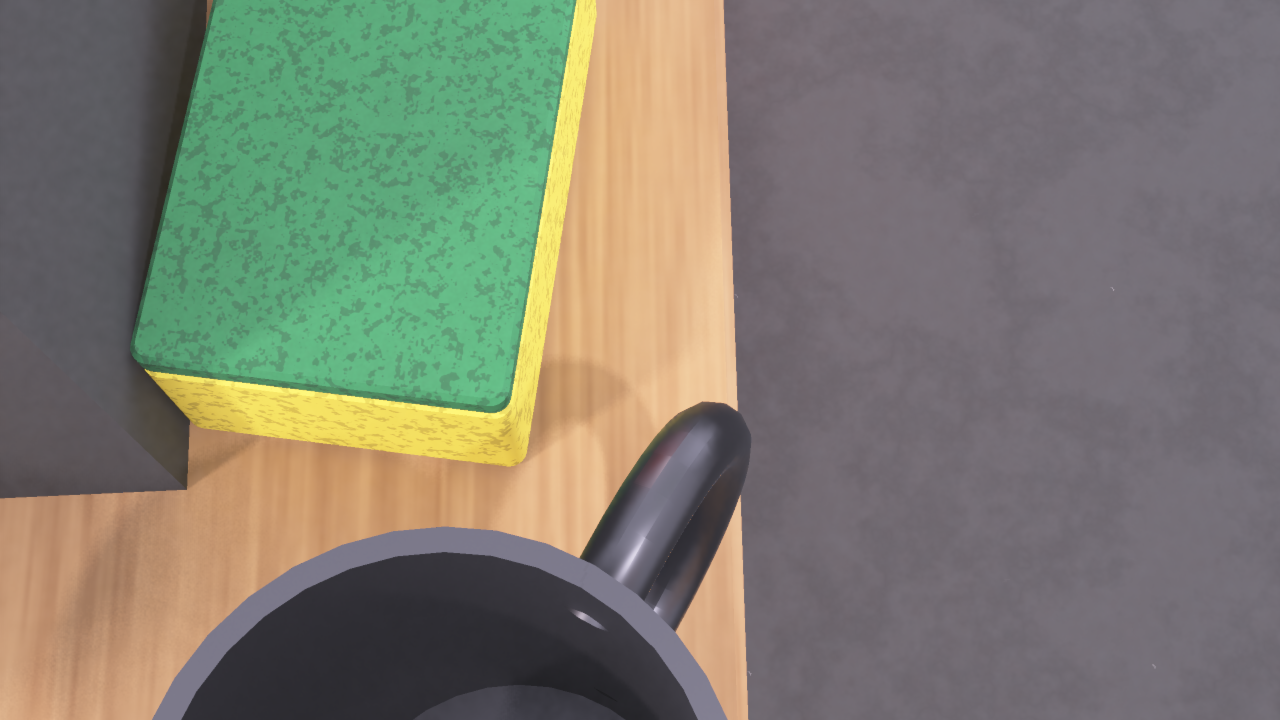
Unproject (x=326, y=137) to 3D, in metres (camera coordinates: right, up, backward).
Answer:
(-0.053, 0.038, -0.294)

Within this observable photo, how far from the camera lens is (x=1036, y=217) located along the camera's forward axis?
1.184m

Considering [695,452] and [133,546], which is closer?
[695,452]

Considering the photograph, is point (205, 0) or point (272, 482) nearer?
point (272, 482)

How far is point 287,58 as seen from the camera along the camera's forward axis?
0.981 feet

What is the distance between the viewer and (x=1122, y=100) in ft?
3.975

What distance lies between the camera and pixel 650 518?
0.704ft

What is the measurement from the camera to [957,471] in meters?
1.128

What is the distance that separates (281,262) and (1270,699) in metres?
0.938

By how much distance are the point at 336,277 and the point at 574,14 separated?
0.216ft

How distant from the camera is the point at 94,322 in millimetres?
267

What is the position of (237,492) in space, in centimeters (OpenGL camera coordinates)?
(-7.3, -2.4, -31.6)

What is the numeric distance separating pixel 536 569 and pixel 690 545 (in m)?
0.075

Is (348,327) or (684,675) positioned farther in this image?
(348,327)

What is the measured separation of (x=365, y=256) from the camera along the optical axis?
0.287 meters

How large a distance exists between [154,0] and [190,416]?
0.074 meters

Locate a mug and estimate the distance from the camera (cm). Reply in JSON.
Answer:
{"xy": [492, 612], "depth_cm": 23.4}

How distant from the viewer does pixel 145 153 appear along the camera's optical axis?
11.77 inches
